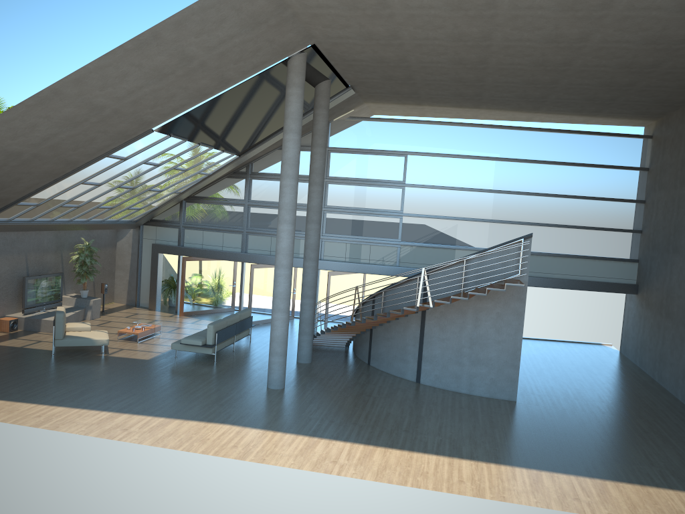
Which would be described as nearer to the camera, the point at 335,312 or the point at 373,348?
the point at 373,348

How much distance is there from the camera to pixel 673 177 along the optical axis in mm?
15560

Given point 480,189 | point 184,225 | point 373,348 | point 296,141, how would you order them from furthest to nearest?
point 184,225 → point 480,189 → point 373,348 → point 296,141

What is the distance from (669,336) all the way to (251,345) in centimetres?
1078

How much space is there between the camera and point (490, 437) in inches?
415

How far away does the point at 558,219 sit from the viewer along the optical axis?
17.9 metres

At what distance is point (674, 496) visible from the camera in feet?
28.4

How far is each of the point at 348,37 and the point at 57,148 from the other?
604 cm

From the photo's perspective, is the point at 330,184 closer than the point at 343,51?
No

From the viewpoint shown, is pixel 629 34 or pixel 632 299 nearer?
pixel 629 34

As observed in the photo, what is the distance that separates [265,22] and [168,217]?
11.4 meters

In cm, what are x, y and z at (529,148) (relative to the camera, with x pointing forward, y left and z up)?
(1782, -562, 327)

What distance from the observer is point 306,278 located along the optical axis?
14566 millimetres

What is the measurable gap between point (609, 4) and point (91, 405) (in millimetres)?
10767

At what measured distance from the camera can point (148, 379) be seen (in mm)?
12493

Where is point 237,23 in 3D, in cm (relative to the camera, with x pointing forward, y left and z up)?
(973, 172, 382)

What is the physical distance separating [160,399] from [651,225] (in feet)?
46.0

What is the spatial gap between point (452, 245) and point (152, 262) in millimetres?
10012

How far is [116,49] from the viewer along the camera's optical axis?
8903 mm

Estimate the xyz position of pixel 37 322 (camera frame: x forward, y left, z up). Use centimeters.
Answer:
(1598, 821, -176)

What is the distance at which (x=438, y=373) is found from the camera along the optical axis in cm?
1336

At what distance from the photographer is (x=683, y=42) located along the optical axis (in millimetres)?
10235

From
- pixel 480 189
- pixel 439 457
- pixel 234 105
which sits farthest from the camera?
pixel 480 189
